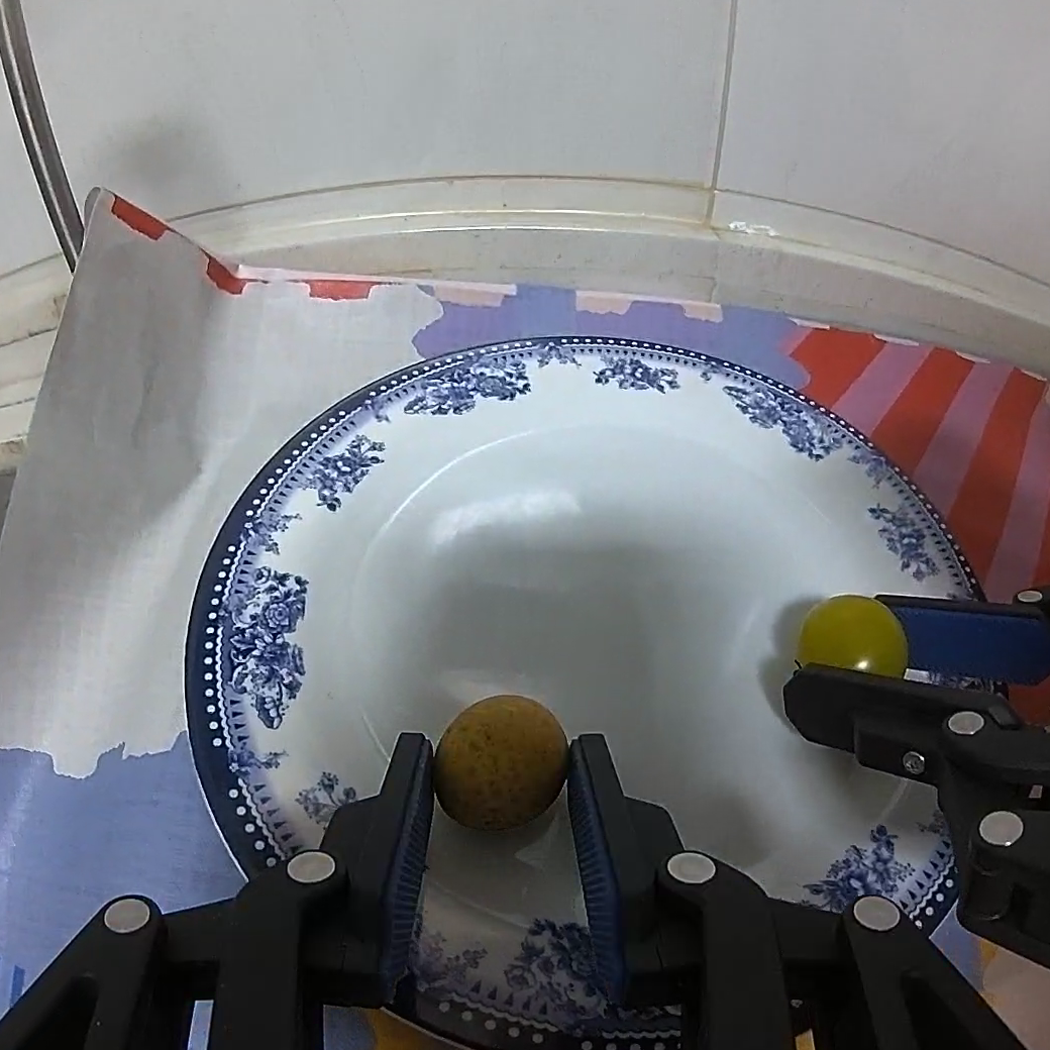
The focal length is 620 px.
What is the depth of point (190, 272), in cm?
18.1
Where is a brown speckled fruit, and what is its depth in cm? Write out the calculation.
Location: (498, 763)
Opposite edges: (501, 695), (501, 833)
Size in the image = 833 − 695 = 138 px
Real size ≈ 2.7 cm
Depth = focal length × real size ÷ size in the image = 620 × 2.7 ÷ 138 = 12.1 cm
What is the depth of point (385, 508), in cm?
17.2
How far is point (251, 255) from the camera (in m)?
0.22
